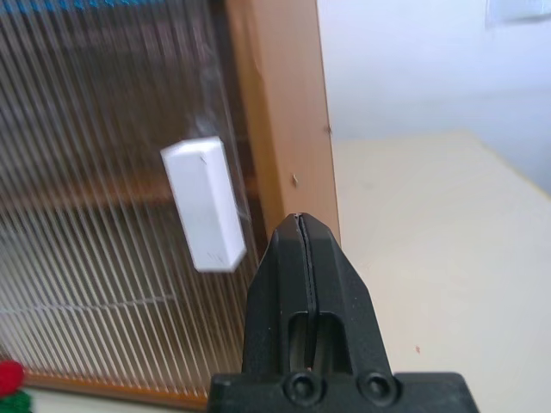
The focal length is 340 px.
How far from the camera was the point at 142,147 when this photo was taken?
5.66 inches

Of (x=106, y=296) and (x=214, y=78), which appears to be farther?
(x=106, y=296)

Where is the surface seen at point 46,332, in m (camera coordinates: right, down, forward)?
(-0.152, 0.088, 0.229)

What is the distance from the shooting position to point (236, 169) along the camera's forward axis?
136 mm

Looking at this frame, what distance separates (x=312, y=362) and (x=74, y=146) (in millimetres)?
142

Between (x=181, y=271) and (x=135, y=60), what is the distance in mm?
99

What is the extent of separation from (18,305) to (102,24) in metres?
0.198

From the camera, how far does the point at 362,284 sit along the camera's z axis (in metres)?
0.072

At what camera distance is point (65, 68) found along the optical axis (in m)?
0.139

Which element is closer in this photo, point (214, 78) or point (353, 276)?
point (353, 276)

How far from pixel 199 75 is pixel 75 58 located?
0.178 feet

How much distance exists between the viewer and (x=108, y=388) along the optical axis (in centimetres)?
25.0

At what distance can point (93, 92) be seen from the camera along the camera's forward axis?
0.141 meters

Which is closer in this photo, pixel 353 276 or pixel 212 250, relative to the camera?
pixel 353 276

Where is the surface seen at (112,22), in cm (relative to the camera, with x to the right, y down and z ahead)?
(-6.0, -6.9, 12.8)

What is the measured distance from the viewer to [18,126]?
157mm

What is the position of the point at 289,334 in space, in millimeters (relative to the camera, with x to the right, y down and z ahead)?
(4, 25, 66)

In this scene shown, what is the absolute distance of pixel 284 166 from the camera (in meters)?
0.142

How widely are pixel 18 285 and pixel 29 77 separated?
139 millimetres

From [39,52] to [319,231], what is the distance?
14.0cm

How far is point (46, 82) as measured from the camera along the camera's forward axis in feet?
0.469

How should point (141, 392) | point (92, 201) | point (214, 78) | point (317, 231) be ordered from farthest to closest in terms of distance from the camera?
point (141, 392) → point (92, 201) → point (214, 78) → point (317, 231)

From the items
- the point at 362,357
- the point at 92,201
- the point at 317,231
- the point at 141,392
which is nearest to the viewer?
the point at 362,357
